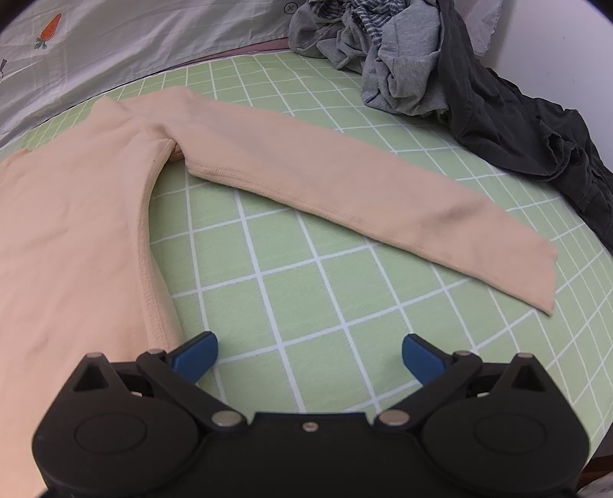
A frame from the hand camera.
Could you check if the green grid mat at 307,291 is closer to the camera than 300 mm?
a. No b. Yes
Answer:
b
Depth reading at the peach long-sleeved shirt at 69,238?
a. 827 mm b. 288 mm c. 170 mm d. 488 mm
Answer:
c
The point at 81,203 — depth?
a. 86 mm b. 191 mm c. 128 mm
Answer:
b
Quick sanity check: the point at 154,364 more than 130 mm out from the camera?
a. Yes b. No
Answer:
b
